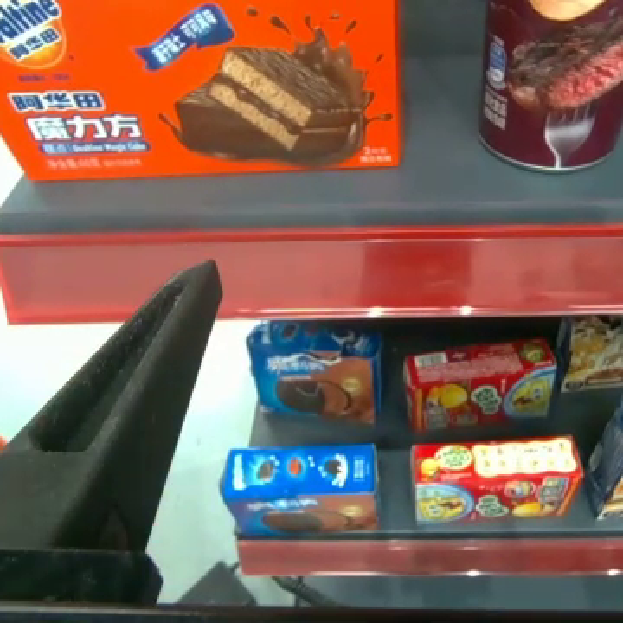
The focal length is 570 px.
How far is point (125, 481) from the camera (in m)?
0.084
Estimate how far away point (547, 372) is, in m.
0.553
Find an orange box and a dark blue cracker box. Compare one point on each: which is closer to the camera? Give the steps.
Orange box: pixel (130, 87), depth: about 22.7 cm
Dark blue cracker box: pixel (296, 490), depth: about 47.9 cm
Comparison: 22.7 < 47.9
Closer to the camera: orange box
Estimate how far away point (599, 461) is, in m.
0.513
